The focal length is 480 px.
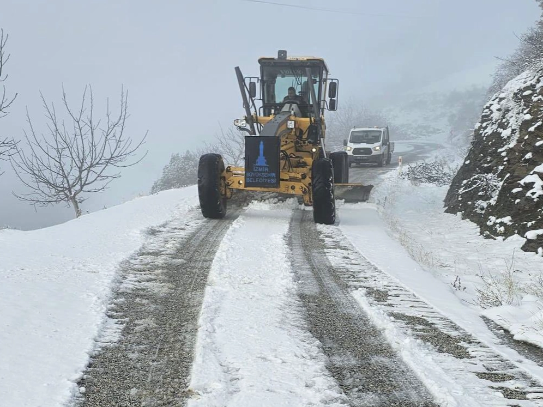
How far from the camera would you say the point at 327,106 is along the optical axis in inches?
442

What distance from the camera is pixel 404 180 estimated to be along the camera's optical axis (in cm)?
2036

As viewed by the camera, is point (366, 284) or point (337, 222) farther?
point (337, 222)

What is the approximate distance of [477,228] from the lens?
1127 cm

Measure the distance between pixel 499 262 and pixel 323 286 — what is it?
16.2 feet

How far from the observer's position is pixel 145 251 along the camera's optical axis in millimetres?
6696

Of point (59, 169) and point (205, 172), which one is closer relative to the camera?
point (205, 172)

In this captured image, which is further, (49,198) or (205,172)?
(49,198)

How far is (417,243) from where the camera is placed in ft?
33.7

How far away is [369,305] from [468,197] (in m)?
9.35

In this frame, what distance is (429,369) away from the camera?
3.20 meters

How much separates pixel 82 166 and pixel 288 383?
17.0 metres

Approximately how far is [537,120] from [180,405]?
34.0 feet

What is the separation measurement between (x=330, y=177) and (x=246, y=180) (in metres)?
1.64

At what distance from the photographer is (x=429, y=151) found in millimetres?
49310

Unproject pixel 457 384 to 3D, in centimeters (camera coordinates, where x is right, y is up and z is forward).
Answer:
(114, -112, 298)

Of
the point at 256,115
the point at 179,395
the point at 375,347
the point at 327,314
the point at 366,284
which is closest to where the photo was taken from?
the point at 179,395

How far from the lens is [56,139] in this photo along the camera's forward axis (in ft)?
58.7

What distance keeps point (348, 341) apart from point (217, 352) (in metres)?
1.02

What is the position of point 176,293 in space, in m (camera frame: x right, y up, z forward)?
(-0.96, -0.90, 4.86)

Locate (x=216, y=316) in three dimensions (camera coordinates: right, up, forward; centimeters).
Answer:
(-47, -96, 413)

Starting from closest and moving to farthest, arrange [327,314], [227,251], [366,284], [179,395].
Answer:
[179,395] → [327,314] → [366,284] → [227,251]

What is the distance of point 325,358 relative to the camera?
11.0ft
